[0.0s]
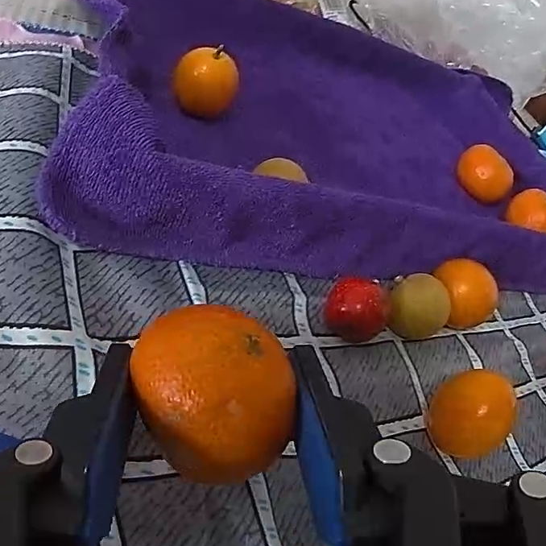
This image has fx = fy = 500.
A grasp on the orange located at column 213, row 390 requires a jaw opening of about 3 cm.
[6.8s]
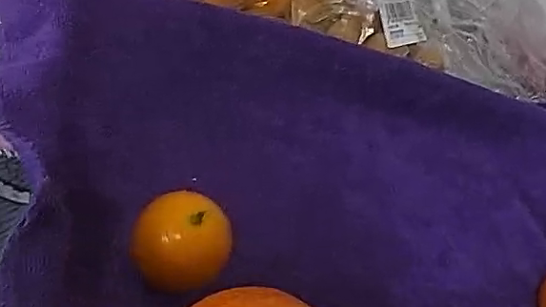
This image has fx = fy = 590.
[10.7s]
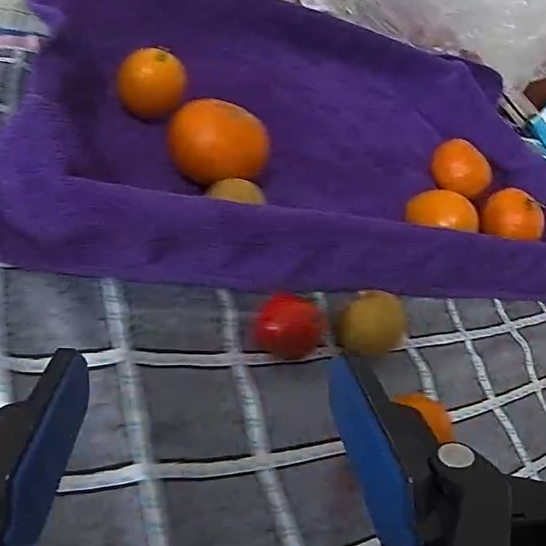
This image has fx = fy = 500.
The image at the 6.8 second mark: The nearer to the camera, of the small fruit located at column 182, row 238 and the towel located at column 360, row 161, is the small fruit.
